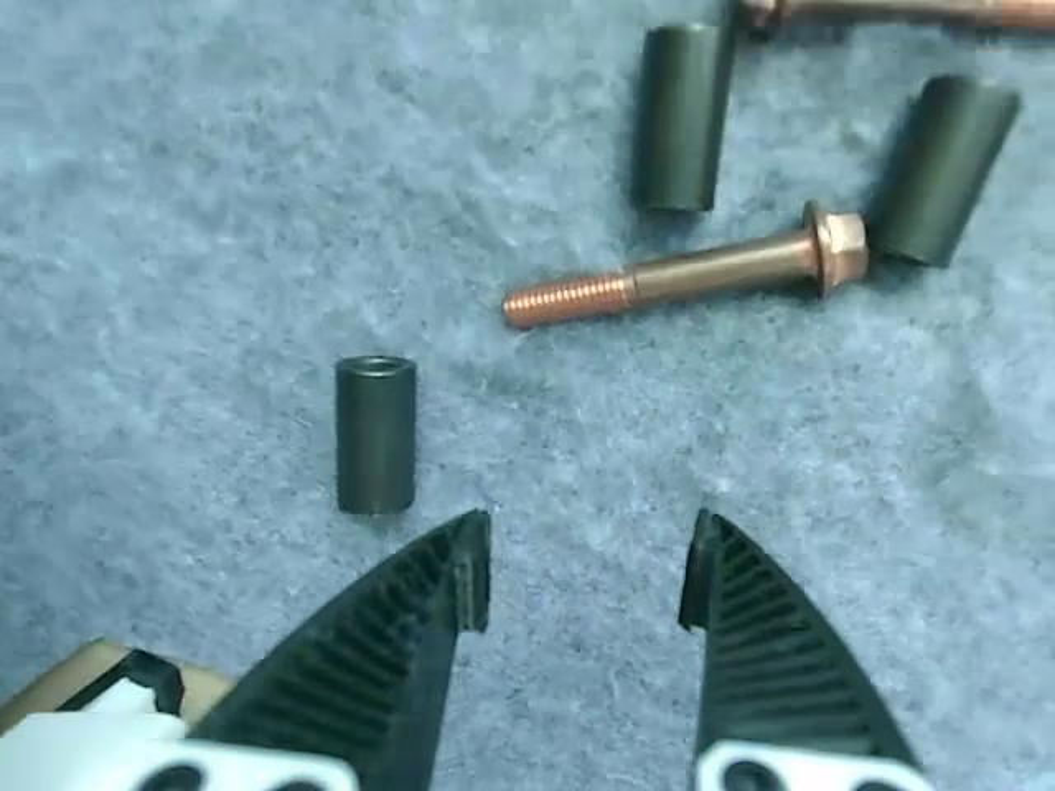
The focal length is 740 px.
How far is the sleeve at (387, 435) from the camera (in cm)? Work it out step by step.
True size ≈ 1.8 cm
Edges: (337, 435), (416, 435)
Apparent size = 416 - 337 = 79 px
Distance = focal length * true size / apparent size = 740 * 1.8 / 79 = 16.9 cm
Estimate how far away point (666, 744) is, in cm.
18.9
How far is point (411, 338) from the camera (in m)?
0.174
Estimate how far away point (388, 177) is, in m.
0.167
